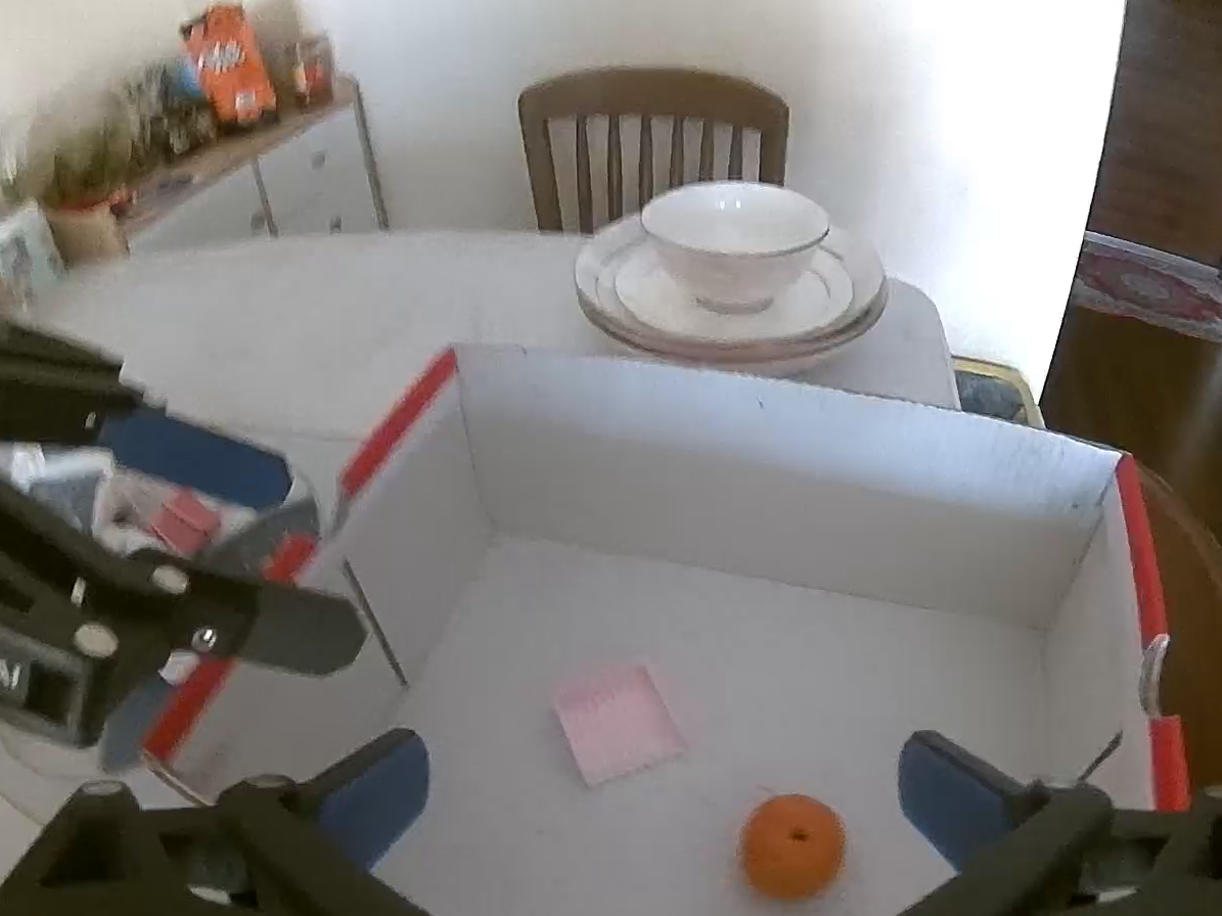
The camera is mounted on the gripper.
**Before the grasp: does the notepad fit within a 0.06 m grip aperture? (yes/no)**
yes

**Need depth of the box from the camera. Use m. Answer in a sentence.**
The depth of the box is 0.304 m.

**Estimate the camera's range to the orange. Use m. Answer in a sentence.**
From the viewpoint of this photo, the orange is 0.236 m away.

